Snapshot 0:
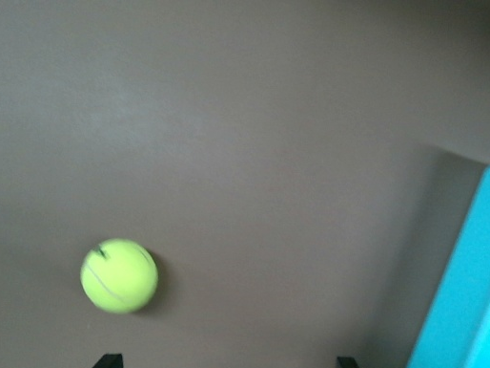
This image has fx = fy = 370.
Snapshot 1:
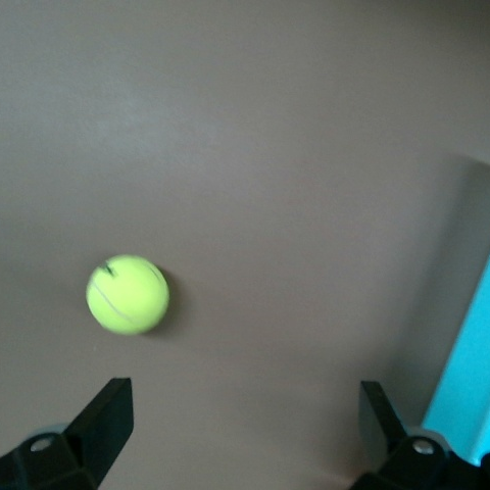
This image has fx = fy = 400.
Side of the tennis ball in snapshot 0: left.
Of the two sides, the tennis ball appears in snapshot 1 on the left.
